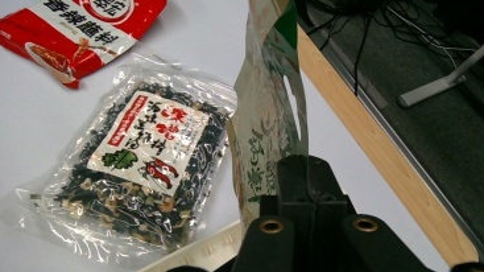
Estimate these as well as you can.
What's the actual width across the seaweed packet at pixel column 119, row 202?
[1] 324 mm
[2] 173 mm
[2] 173 mm
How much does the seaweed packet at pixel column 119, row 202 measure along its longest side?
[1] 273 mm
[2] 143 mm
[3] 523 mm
[1] 273 mm
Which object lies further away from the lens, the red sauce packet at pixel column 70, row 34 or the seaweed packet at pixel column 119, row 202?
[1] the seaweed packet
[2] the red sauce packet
[2] the red sauce packet
